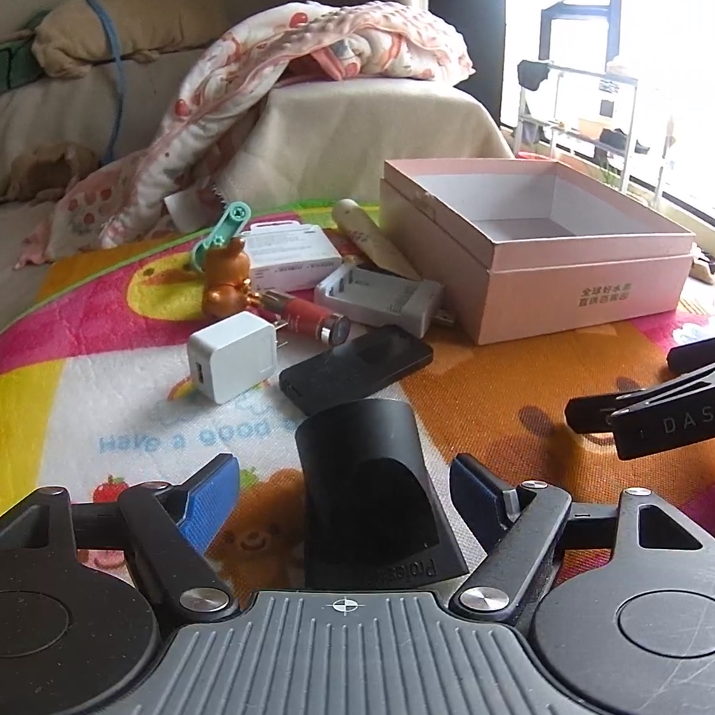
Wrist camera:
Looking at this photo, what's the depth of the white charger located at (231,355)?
22.8 cm.
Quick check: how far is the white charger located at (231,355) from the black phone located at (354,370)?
6.6 cm.
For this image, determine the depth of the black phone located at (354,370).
25.4 cm.
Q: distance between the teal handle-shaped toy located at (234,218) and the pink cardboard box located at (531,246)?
22.7 cm.
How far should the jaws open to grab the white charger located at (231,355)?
4.8 cm.
